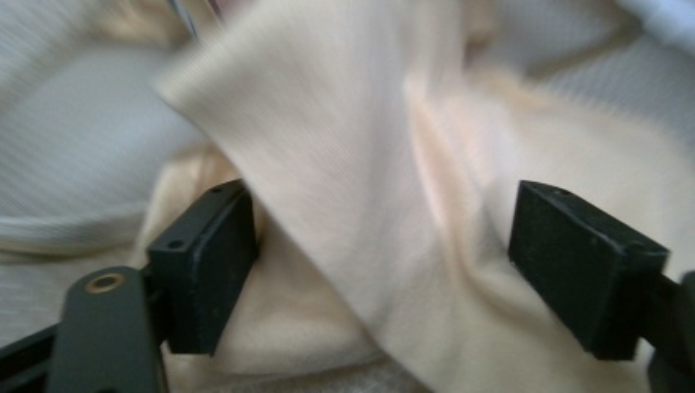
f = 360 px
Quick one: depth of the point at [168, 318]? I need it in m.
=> approx. 0.065m
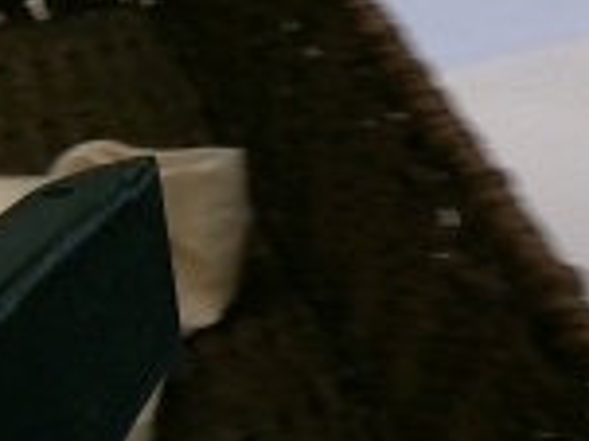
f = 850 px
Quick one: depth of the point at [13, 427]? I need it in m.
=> approx. 0.078m
